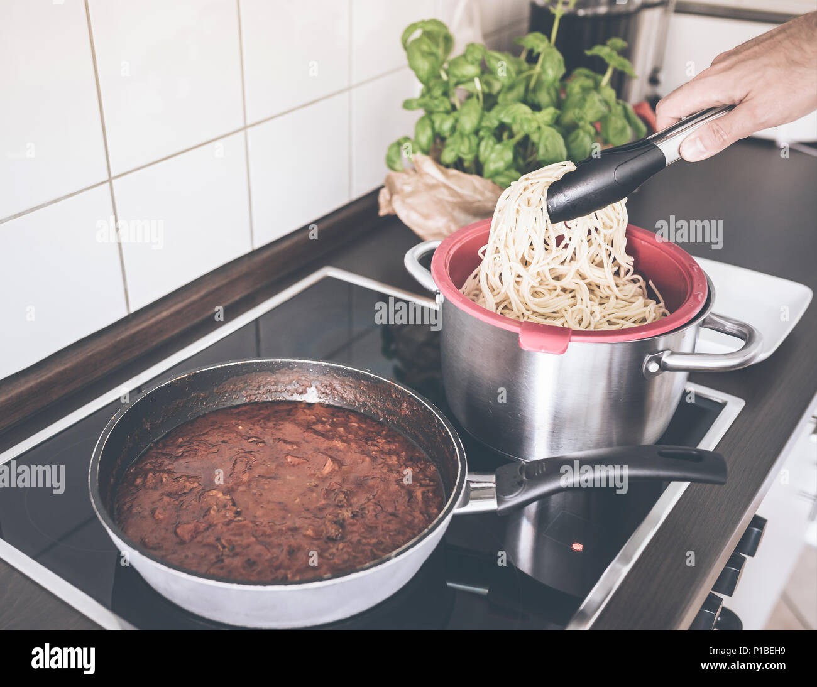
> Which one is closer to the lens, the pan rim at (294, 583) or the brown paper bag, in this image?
The pan rim.
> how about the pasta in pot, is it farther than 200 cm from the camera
No.
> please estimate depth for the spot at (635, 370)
About 94.8 cm.
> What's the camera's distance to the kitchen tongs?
About 97.1 cm.
